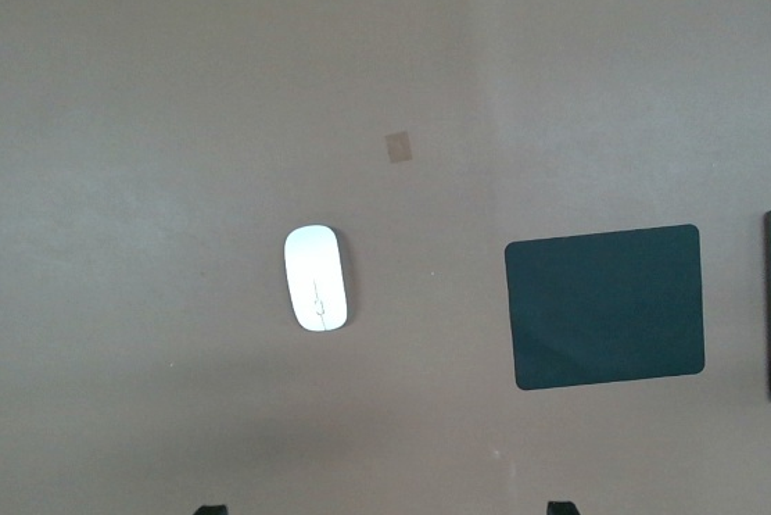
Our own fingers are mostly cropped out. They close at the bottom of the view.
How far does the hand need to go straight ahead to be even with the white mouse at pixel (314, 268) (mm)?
424 millimetres
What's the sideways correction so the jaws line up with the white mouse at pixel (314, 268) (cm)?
left by 11.0 centimetres
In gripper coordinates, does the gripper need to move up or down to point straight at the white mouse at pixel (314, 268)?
up
